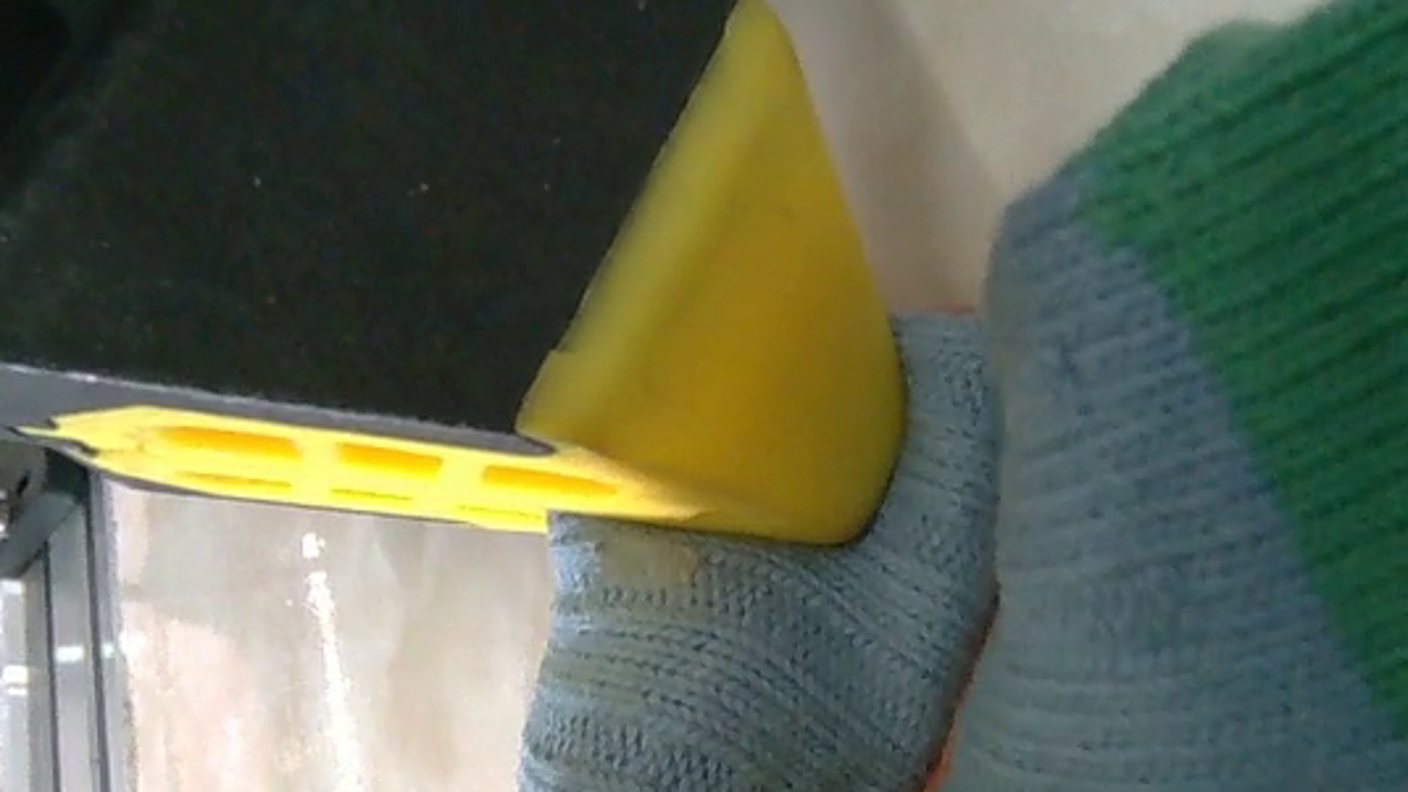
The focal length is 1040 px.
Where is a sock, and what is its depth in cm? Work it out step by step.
Position in the image: (743, 698)
Opposite edges: (538, 696), (929, 751)
Span in pixels = sqrt((929 - 538)^2 + (751 - 696)^2) = 395 px
True span: about 3.4 cm
Depth = focal length * true span / span in pixels = 1040 * 3.4 / 395 = 9.0 cm
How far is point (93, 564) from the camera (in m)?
0.253
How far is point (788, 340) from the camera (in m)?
0.075
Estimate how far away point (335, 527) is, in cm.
17.6
